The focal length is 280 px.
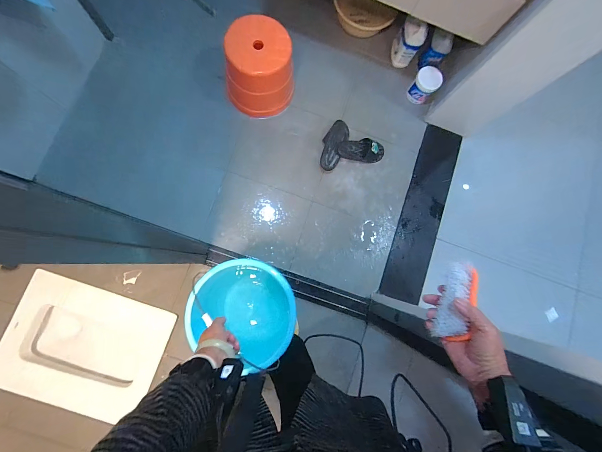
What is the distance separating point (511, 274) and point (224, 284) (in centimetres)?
141.5

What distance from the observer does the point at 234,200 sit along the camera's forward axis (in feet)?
3.827

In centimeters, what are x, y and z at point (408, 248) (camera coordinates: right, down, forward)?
(47.5, 10.2, 122.4)

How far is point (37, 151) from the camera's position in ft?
3.447

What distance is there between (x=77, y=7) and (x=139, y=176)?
63.9 centimetres

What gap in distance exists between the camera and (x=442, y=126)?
1258 mm

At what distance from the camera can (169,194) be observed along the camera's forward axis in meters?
1.213

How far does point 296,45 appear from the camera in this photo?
141.4cm

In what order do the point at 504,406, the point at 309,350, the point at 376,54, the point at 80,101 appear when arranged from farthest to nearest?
1. the point at 376,54
2. the point at 80,101
3. the point at 309,350
4. the point at 504,406

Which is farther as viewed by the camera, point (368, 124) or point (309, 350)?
point (368, 124)

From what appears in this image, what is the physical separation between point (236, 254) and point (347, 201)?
523 millimetres

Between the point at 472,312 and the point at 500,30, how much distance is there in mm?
1010

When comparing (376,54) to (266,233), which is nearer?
(266,233)

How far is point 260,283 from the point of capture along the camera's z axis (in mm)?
935

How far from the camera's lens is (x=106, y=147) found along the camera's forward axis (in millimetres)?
1188

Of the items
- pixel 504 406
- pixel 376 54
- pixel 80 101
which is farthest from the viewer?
pixel 376 54

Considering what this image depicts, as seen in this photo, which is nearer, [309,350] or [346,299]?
[309,350]

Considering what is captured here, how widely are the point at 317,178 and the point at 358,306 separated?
580 mm

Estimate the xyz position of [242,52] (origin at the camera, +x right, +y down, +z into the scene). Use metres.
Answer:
(-0.221, -0.653, 1.037)

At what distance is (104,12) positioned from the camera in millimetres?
1122

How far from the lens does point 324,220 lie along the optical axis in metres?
1.183

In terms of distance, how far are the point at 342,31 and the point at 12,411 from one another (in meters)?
2.077

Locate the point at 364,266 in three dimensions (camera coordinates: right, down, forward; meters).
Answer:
(0.278, 0.177, 1.207)
